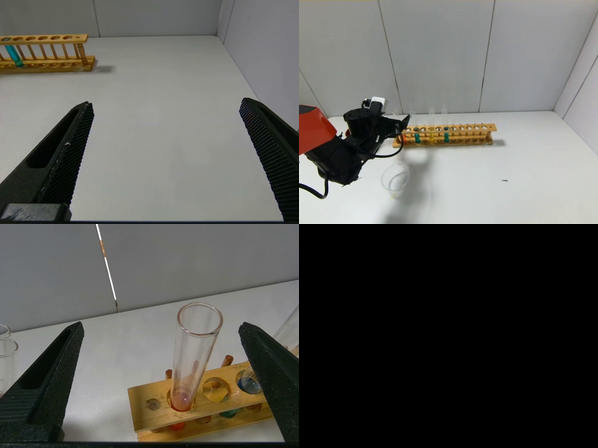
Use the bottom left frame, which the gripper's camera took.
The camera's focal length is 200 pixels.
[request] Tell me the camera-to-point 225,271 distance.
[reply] 34.3 centimetres
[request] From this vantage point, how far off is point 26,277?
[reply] 27.6 centimetres
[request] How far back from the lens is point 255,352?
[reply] 10.8 centimetres
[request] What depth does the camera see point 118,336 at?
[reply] 32.6 centimetres
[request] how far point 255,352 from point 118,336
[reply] 24.3 centimetres
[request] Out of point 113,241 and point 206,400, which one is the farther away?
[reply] point 113,241
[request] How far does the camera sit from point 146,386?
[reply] 17.2 centimetres
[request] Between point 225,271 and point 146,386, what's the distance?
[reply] 26.6 centimetres
